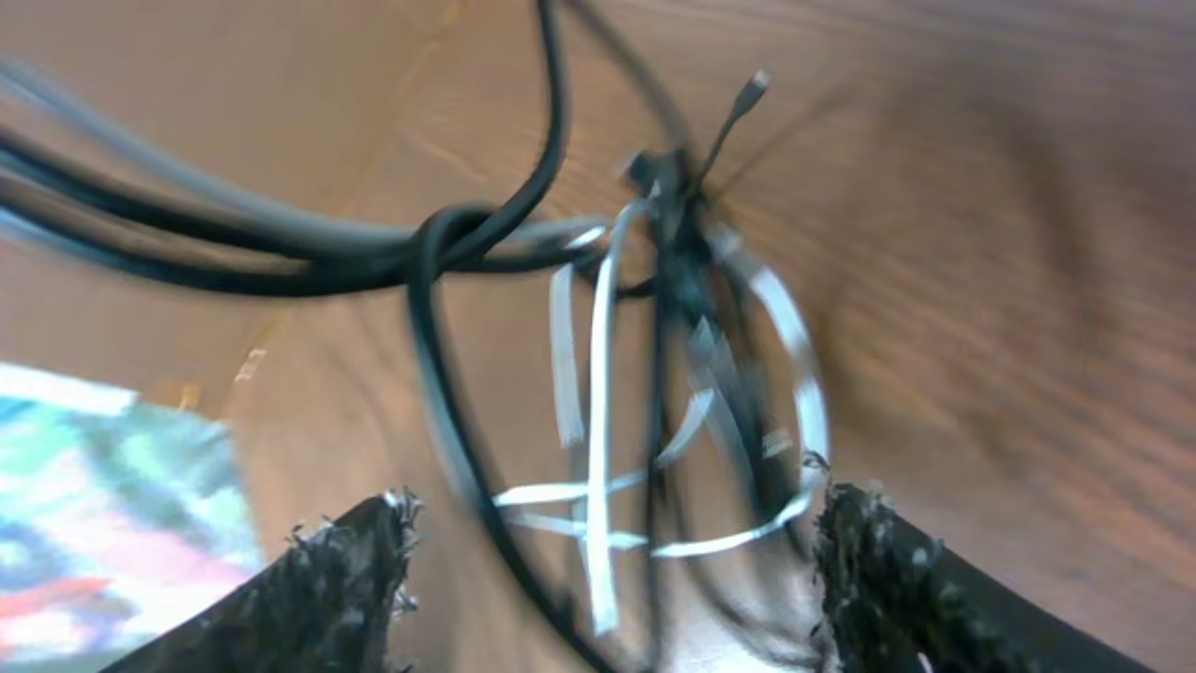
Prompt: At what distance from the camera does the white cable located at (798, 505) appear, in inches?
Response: 11.7

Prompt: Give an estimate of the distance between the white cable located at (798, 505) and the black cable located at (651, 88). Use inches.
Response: 13.1

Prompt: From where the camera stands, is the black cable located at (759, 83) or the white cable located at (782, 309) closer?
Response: white cable

